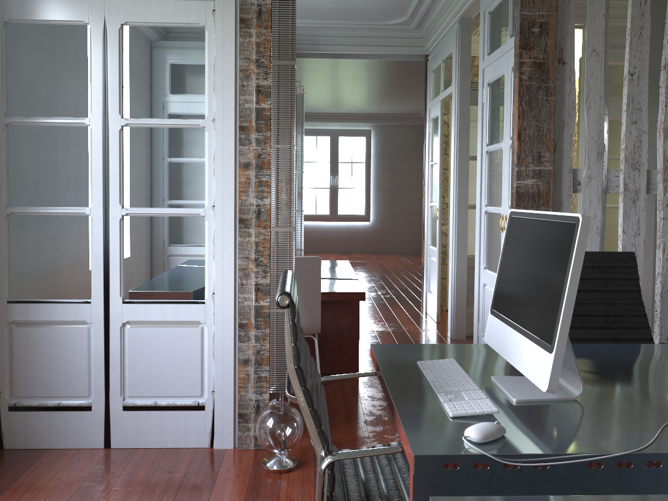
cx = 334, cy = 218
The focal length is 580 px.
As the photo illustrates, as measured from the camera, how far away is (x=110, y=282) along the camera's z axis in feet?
9.20

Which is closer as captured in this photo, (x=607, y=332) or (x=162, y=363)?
(x=607, y=332)

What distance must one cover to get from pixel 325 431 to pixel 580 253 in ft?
2.36

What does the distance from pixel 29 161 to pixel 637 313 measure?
2.85m

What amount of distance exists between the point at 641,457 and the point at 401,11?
494cm

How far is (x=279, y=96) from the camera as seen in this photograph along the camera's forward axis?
275 centimetres

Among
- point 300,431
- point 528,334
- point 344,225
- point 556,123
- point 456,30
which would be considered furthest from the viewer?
point 344,225

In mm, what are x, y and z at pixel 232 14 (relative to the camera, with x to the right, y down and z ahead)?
(-485, -977, 2764)

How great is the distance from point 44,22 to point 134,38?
0.43 metres

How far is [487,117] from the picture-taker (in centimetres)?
414

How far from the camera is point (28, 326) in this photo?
281 centimetres

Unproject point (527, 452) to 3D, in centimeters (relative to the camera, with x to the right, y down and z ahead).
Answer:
(39, 48, 118)

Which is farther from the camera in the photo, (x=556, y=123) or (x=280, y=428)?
(x=556, y=123)

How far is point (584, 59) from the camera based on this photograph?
17.0 feet

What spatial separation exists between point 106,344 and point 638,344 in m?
2.33

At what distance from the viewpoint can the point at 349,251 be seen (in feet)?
41.2

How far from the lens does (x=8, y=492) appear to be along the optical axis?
2.41 metres

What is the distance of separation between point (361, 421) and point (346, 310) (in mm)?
943

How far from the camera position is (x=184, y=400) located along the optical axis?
2.86 meters

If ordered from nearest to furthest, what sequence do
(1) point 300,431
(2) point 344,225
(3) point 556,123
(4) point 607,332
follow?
(4) point 607,332 < (1) point 300,431 < (3) point 556,123 < (2) point 344,225

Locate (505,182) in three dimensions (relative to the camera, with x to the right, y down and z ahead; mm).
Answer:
(1102, -227, 3718)

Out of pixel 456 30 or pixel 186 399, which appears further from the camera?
pixel 456 30

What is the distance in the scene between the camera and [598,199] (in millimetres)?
2806
